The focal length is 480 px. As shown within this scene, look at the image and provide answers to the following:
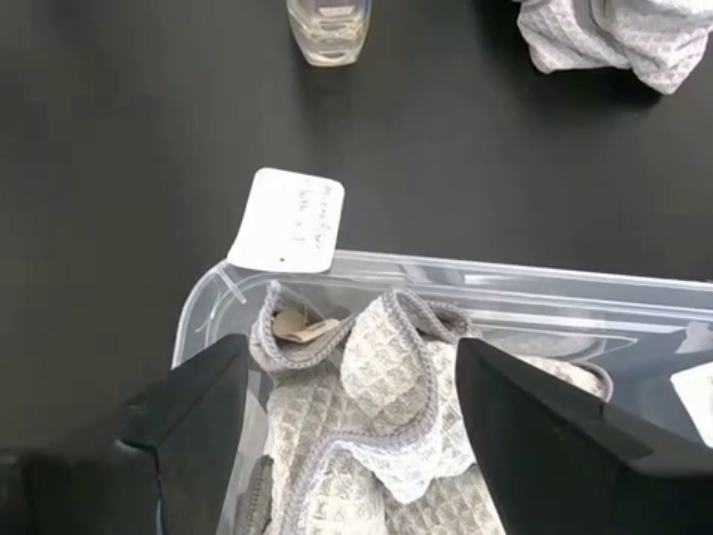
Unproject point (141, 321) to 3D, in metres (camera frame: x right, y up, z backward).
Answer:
(-0.140, -0.035, -0.301)

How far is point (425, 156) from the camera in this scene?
0.345 m

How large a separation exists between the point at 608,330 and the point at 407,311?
0.352 ft

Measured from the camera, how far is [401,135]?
1.139 ft

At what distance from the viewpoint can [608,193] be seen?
35.0cm

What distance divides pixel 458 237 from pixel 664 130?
0.175m

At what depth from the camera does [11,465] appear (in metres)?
0.032

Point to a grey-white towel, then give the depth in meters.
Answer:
(370,394), 0.149 meters

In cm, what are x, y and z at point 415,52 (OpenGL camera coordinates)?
(4.3, 16.0, -36.4)

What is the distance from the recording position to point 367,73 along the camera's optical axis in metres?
0.357

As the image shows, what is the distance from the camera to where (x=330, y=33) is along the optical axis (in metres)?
0.315

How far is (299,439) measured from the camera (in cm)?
16.6

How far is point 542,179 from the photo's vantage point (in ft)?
1.144

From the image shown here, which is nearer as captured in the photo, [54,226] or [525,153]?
[54,226]

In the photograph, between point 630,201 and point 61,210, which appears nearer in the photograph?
point 61,210

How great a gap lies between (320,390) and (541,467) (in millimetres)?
108

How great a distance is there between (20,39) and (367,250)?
30.9 centimetres
